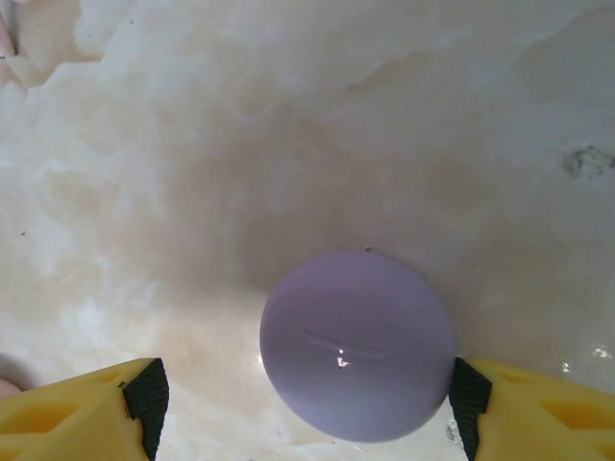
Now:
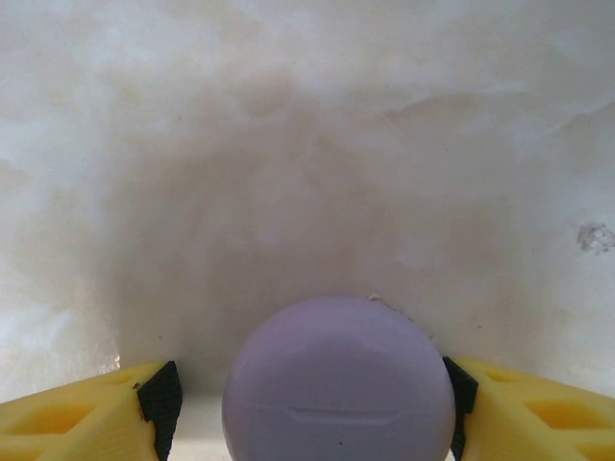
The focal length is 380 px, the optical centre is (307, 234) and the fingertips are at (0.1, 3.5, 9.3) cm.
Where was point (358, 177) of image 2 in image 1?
[336, 145]
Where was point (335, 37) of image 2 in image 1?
[298, 36]
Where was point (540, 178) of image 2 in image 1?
[507, 113]
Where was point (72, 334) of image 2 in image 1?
[160, 297]
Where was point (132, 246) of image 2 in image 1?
[185, 227]
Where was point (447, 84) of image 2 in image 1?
[396, 48]
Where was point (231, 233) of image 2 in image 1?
[249, 207]
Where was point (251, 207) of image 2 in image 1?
[259, 185]
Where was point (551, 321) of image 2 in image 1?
[548, 254]
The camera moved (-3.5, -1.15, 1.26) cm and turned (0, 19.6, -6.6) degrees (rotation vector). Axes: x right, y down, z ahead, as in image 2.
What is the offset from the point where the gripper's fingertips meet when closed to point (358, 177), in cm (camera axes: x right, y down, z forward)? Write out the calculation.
Same point in image 1: (336, 145)
Lens distortion: small
Corrected for the turn = (336, 145) rotated by (0, -19.6, 6.6) degrees = (214, 139)
Disparity in x = 214 - 358 = -144 px
Pixels from centre = 214 - 307 = -93 px
Depth = (focal length × move right - pixels from centre × move ahead) / disparity = (380 × (-3.5) - (-93) × 1.26) / (-144) = (-1330 - (-117.18)) / (-144) = -1212.82 / (-144) = 8.4 cm
Right of the camera = (x - centre x) × depth / focal length = (358 - 307) × 8.4 / 380 = 1.1 cm
Down from the camera = (y - centre y) × depth / focal length = (177 - 234) × 8.4 / 380 = -1.3 cm
Offset = (right, down, depth) - fingertips = (1.1, -1.3, 8.4) - (0.1, 3.5, 9.3) = (1.0, -4.8, -0.9) cm
Between the fingers? no
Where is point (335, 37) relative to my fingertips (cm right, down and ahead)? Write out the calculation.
Same point in image 1: (298, 36)
Lens distortion: small
Corrected for the turn = (298, 36) rotated by (0, -19.6, 6.6) degrees = (187, 17)
Disparity in x = 187 - 335 = -148 px
Pixels from centre = 187 - 307 = -120 px
Depth = (focal length × move right - pixels from centre × move ahead) / disparity = (380 × (-3.5) - (-120) × 1.26) / (-148) = (-1330 - (-151.2)) / (-148) = -1178.8 / (-148) = 8.0 cm
Right of the camera = (x - centre x) × depth / focal length = (335 - 307) × 8.0 / 380 = 0.6 cm
Down from the camera = (y - centre y) × depth / focal length = (37 - 234) × 8.0 / 380 = -4.1 cm
Offset = (right, down, depth) - fingertips = (0.6, -4.1, 8.0) - (0.1, 3.5, 9.3) = (0.5, -7.6, -1.3) cm
Between the fingers? no
